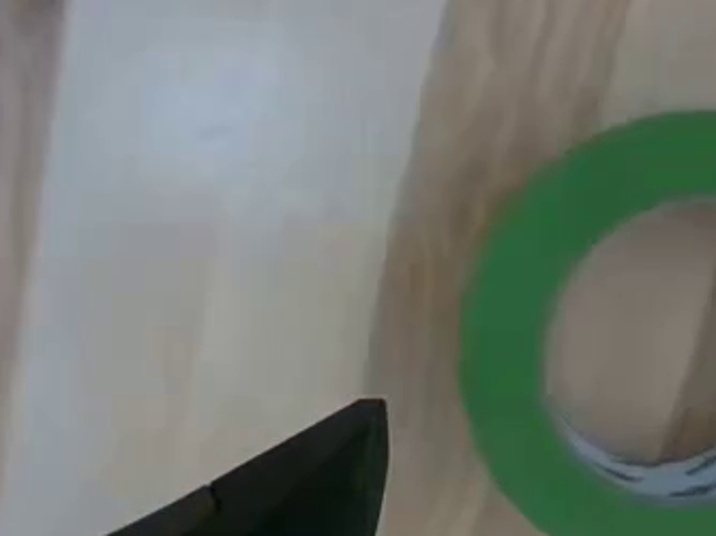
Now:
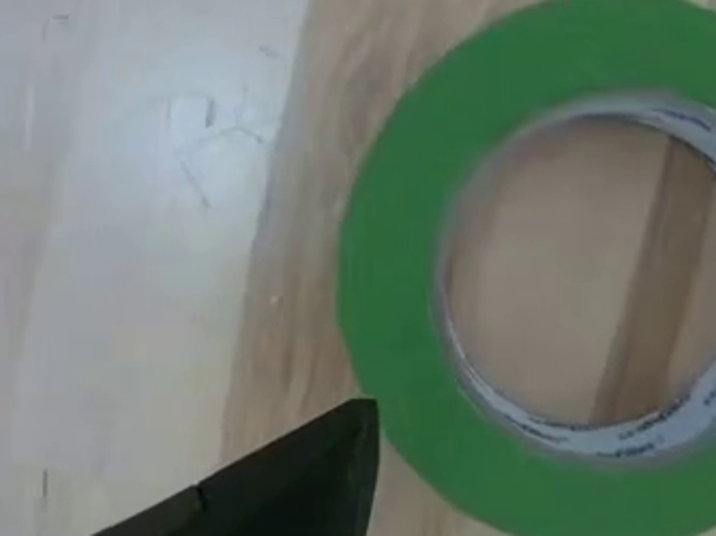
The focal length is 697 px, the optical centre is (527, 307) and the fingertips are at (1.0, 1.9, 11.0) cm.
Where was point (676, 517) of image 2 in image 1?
out of view
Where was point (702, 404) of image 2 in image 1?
out of view
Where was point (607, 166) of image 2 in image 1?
[677, 241]
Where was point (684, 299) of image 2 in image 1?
out of view
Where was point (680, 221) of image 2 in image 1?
out of view
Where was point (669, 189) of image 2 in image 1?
out of view
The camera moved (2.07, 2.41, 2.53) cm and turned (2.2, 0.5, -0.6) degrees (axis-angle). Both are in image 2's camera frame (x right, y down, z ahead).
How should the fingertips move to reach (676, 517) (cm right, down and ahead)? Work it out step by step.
Match in image 1: out of view, so can't triangulate
Depth ≈ 17.9 cm
Right of the camera = (x − centre x) × depth / focal length = (676 − 527) × 17.9 / 697 = 3.8 cm
Down from the camera = (y − centre y) × depth / focal length = (517 − 307) × 17.9 / 697 = 5.4 cm
From the fingertips = (right, down, depth) − fingertips = (3.8, 5.4, 17.9) − (1.0, 1.9, 11.0) = (2.8, 3.5, 6.9) cm
Would closing now pinch that exact spot? no
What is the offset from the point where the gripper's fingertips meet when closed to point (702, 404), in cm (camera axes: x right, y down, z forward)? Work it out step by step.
Match in image 1: out of view, so can't triangulate
Depth ≈ 17.8 cm
Right of the camera = (x − centre x) × depth / focal length = (702 − 527) × 17.8 / 697 = 4.5 cm
Down from the camera = (y − centre y) × depth / focal length = (404 − 307) × 17.8 / 697 = 2.5 cm
From the fingertips = (right, down, depth) − fingertips = (4.5, 2.5, 17.8) − (1.0, 1.9, 11.0) = (3.5, 0.6, 6.8) cm
Would closing now pinch that exact spot? no
